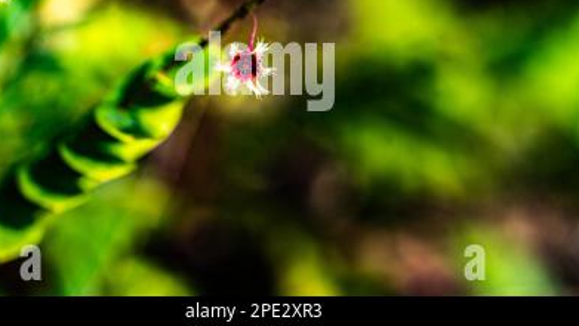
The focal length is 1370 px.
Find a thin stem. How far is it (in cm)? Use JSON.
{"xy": [258, 2], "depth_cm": 15.8}
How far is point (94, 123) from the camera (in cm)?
17.0
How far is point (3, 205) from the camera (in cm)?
18.2
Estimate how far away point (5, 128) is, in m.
0.226
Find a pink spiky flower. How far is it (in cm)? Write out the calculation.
Pixel: (246, 65)
Opposite edges: (236, 92), (253, 14)
Size in pixels = sqrt((253 - 236)^2 + (92 - 14)^2) = 80 px
Actual size ≈ 1.0 cm
Depth = focal length * actual size / size in pixels = 1370 * 1.0 / 80 = 17.1 cm
